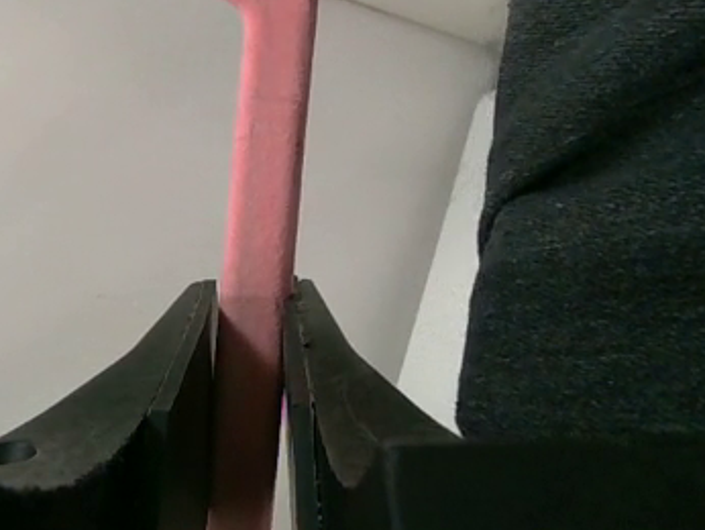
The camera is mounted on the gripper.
- In this image, is the spot at pixel <304, 331> over 9 inches away from the camera?
A. No
B. Yes
- A. No
- Distance of the spot at pixel <135, 139> from the lens?
A. 66.9 inches
B. 32.4 inches
- B. 32.4 inches
- the depth at the spot at pixel <39, 457>?
A. 1.8 inches
B. 4.3 inches
C. 2.8 inches
D. 1.2 inches
- C. 2.8 inches
